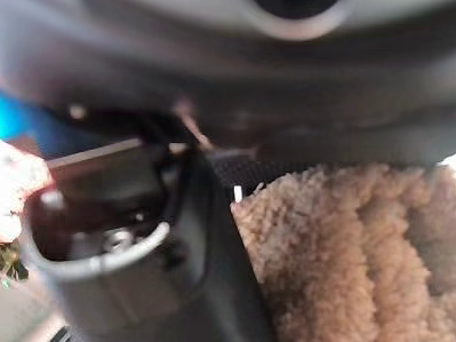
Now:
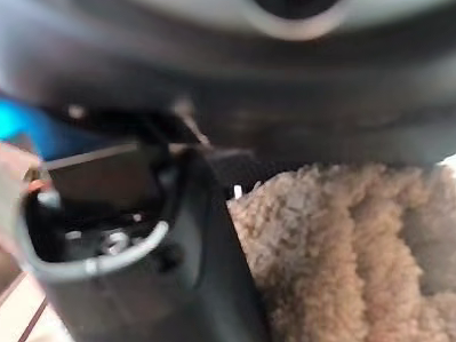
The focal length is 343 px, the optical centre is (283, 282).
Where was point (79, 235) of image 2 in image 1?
on the gripper
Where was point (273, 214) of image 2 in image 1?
moved
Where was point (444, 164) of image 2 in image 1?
on the gripper
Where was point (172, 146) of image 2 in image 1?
on the gripper
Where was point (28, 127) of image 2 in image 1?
on the gripper
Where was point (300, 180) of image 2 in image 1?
moved
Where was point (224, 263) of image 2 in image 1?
on the gripper
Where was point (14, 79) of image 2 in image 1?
on the gripper
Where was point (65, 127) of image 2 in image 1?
on the gripper
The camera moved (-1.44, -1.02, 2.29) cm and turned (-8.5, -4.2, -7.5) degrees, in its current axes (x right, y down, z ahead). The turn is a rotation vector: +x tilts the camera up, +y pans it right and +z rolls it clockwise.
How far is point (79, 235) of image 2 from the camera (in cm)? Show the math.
Same point in image 1: it moves with the camera, so can't triangulate
Depth by eye ≈ 6.0 cm
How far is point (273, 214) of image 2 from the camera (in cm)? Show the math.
Same point in image 1: it moved, so can't triangulate
Depth by eye ≈ 8.6 cm
